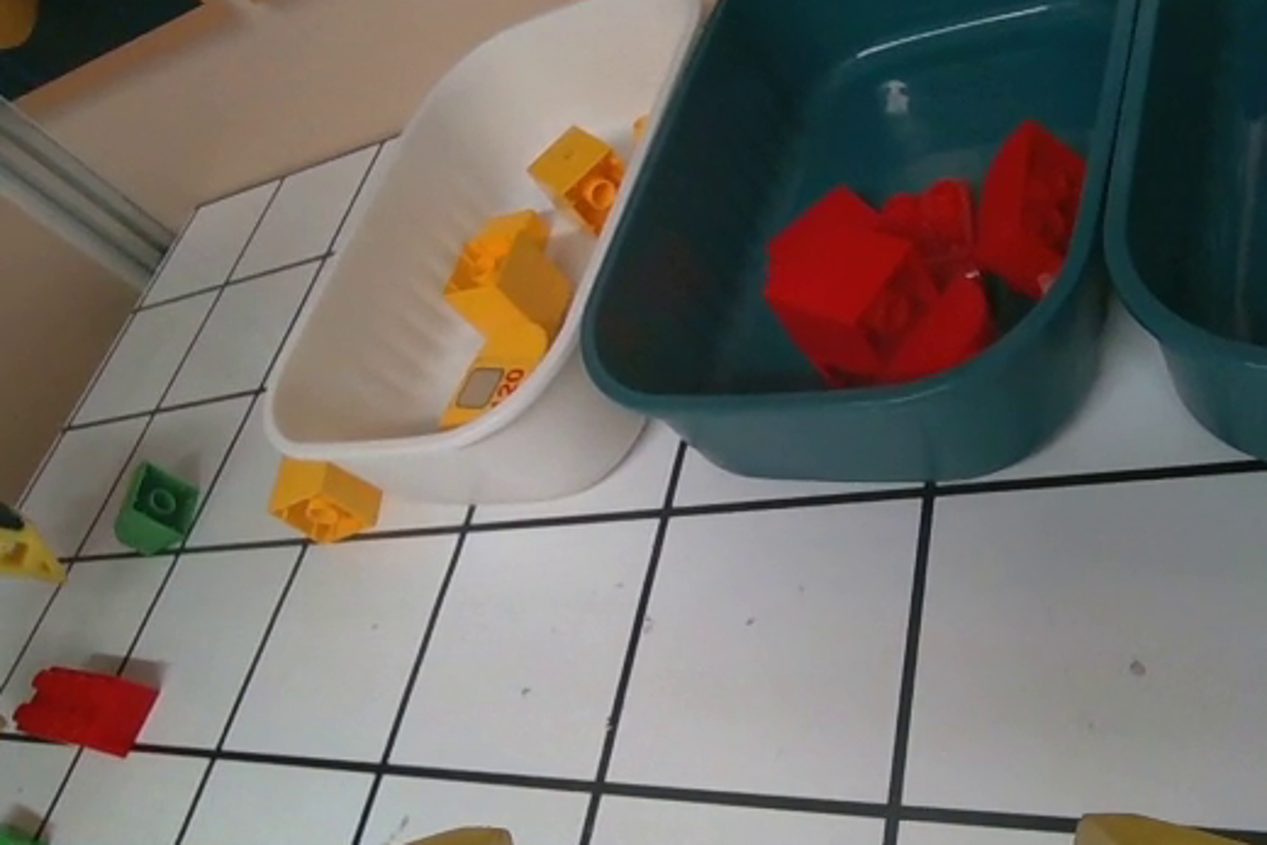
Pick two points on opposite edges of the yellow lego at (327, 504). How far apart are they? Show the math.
Actual size ≈ 4.4 cm
Edges: (276, 479), (372, 527)
Size in the image = √((372 - 276)² + (527 - 479)²) = 107 px
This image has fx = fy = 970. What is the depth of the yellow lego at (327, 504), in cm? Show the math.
Distance from the camera = focal length · actual size / size in the image = 970 · 4.4 / 107 = 39.9 cm
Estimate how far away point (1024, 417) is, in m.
0.265
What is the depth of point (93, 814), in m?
0.415
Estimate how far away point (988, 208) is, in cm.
30.8
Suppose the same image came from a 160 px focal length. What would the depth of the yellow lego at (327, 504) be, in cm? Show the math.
Distance from the camera = focal length · actual size / size in the image = 160 · 4.4 / 107 = 6.6 cm
